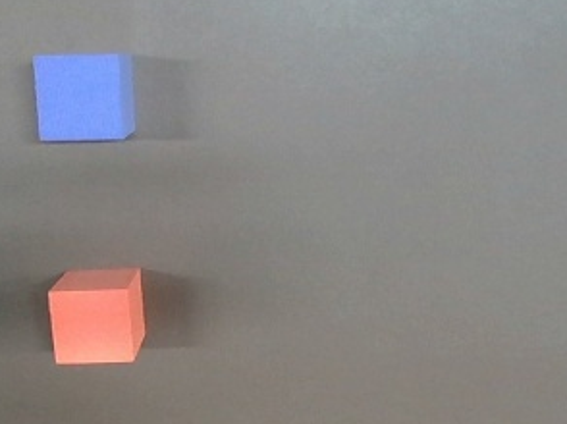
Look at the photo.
Prompt: Any idea how wide the orange block located at (95,303) is? Use centimetres.
Response: 7.1

Prompt: Using depth, how far is the orange block located at (95,303) from the blue block located at (85,91)? Use centimetres.
Response: 15.8

